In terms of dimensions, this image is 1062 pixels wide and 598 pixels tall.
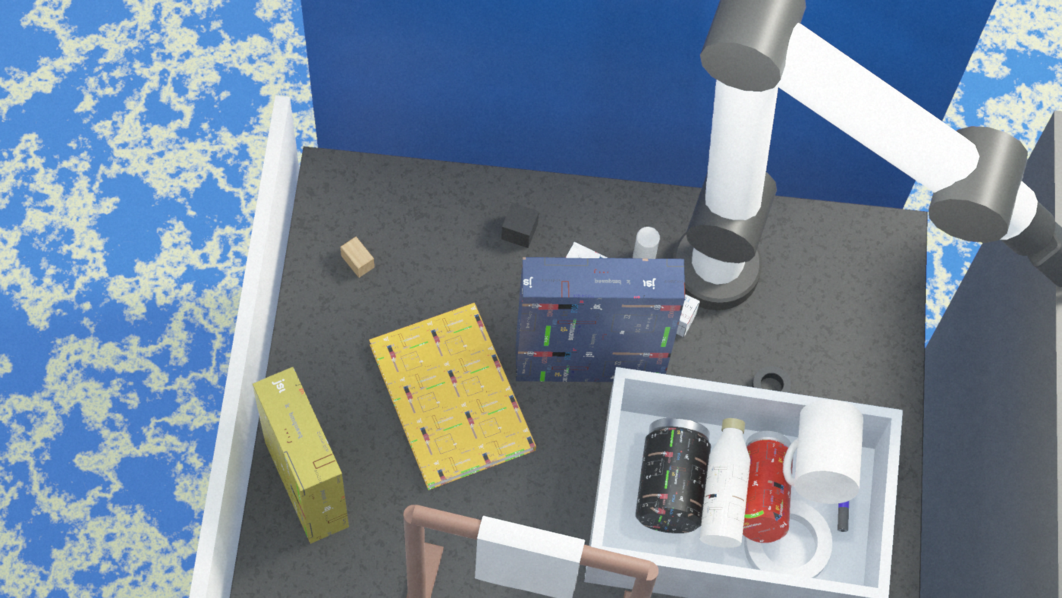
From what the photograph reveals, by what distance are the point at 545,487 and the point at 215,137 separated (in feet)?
4.508

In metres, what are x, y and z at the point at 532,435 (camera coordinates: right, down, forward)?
(0.003, 0.186, 2.808)

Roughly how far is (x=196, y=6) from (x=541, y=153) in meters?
1.091

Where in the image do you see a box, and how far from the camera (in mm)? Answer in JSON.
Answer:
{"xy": [596, 317], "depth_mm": 2644}

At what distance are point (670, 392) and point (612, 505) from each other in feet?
0.563

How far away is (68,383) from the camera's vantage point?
12.015ft

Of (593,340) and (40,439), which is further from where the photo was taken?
(40,439)

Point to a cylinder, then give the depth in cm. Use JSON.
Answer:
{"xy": [646, 243], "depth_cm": 285.7}

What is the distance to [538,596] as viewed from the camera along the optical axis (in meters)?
2.716

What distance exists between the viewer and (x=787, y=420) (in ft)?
9.082

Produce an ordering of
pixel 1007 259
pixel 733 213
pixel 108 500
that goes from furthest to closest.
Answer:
pixel 108 500
pixel 1007 259
pixel 733 213

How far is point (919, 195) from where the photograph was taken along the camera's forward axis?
388.4cm

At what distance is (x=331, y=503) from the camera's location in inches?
103.59

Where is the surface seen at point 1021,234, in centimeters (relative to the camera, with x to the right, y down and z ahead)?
(58.7, -7.7, 247.5)

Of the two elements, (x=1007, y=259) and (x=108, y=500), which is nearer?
(x=1007, y=259)

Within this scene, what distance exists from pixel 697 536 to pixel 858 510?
22.2 cm

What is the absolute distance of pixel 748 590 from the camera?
265.4 cm

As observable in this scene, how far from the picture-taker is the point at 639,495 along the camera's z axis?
2714 mm

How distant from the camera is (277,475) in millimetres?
2770
